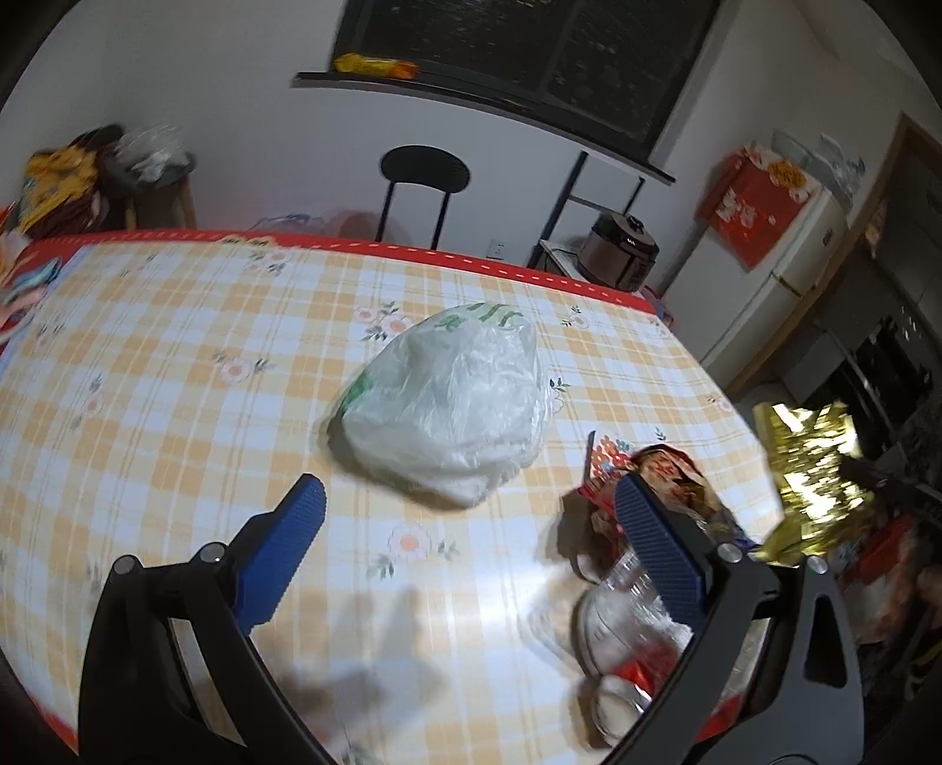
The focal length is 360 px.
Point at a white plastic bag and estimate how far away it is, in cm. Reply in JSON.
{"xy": [441, 407], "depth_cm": 24.1}
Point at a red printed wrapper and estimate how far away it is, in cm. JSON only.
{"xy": [673, 470], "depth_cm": 27.6}
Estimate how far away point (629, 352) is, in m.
0.496
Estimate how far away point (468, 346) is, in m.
0.265
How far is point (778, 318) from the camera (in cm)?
133.9
